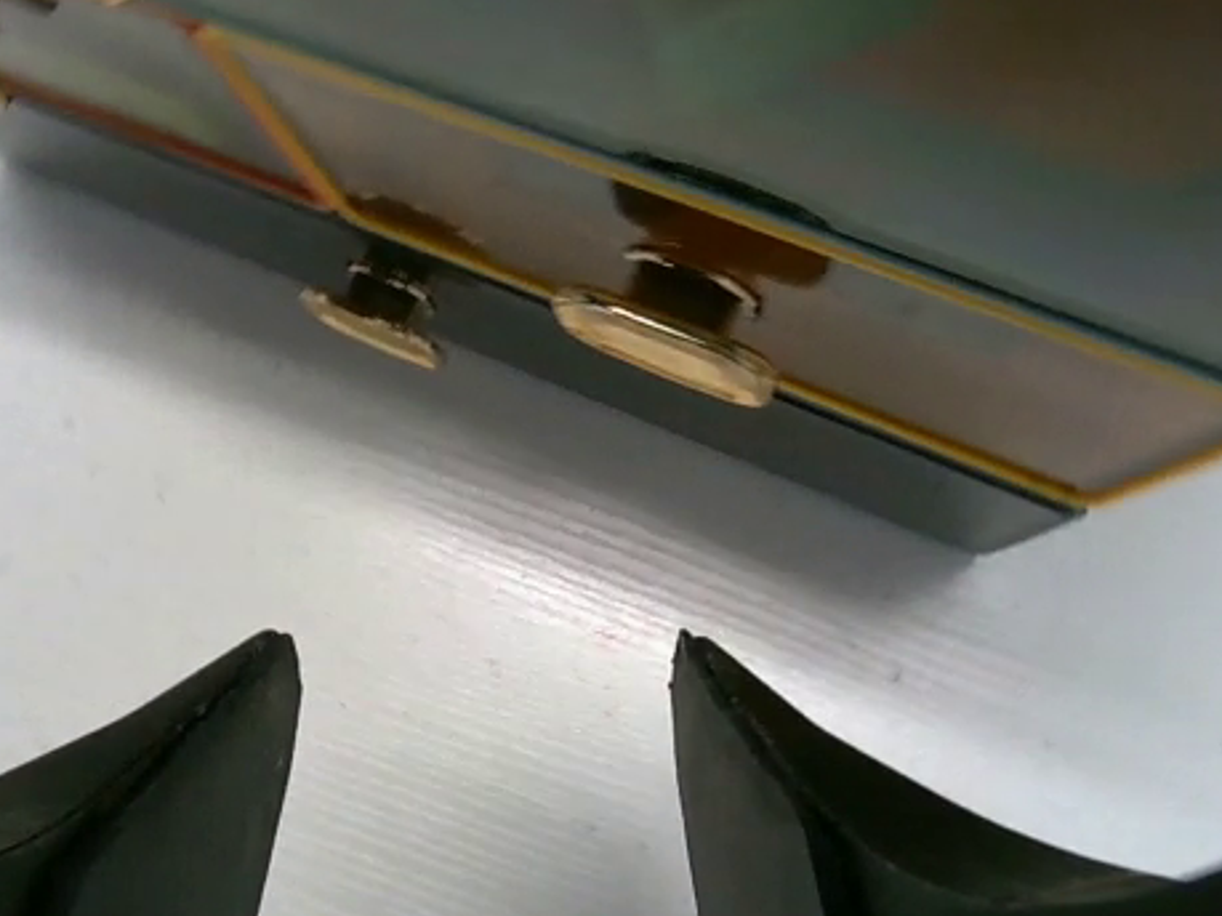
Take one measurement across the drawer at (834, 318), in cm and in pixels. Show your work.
Real size ≈ 16.3 cm
Edges: (243, 83), (1195, 462)
Size in pixels = √((1195 - 243)² + (462 - 83)²) = 1025 px
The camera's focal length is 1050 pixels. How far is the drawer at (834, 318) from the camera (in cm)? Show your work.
Distance = focal length × real size / size in pixels = 1050 × 16.3 / 1025 = 16.7 cm
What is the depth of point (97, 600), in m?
0.316
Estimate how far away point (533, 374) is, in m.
0.300
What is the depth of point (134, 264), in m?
0.328
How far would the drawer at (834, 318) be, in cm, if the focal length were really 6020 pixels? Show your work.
Distance = focal length × real size / size in pixels = 6020 × 16.3 / 1025 = 95.7 cm
